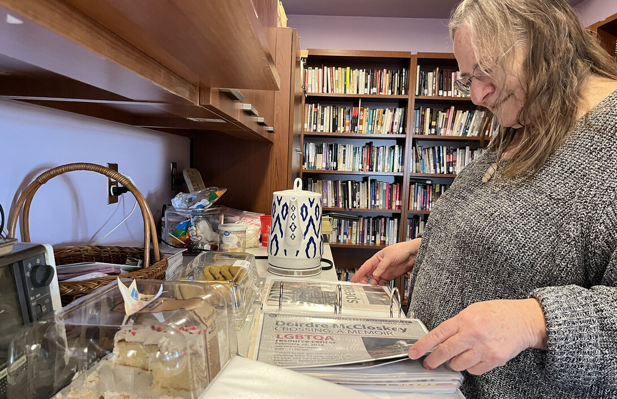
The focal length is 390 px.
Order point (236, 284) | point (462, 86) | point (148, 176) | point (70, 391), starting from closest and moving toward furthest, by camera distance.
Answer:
point (70, 391), point (236, 284), point (462, 86), point (148, 176)

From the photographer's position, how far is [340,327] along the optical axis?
66 centimetres

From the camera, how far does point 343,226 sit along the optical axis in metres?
3.05

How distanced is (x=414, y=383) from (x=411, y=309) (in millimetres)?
411

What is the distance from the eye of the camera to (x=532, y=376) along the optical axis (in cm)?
63

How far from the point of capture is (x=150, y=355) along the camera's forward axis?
1.48ft

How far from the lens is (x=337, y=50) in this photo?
9.31 feet

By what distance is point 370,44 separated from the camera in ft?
10.2

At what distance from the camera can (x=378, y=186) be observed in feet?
9.91

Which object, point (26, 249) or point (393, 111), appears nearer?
point (26, 249)

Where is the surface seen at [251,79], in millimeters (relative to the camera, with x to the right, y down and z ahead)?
(-109, -229, 741)

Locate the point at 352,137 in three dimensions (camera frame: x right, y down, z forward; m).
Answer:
(0.35, -0.49, 3.07)

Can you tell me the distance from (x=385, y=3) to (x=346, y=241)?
1790 mm

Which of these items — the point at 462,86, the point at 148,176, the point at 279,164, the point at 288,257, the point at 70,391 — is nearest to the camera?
the point at 70,391

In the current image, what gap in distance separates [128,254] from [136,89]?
42 cm

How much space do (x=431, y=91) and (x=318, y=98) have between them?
851 mm

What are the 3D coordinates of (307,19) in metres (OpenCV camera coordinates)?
(-0.01, -1.44, 3.11)

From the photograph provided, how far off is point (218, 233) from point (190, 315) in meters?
0.99

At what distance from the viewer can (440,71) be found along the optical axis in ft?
9.53

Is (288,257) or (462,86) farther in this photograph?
(288,257)

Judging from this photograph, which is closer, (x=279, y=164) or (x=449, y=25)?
(x=449, y=25)

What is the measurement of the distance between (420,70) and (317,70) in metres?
0.80

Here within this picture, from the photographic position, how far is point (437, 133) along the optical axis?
2959mm
